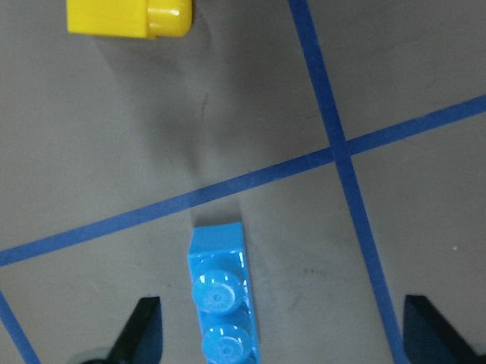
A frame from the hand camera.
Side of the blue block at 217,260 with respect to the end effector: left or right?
Left

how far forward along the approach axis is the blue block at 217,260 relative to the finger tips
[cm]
5.3 cm

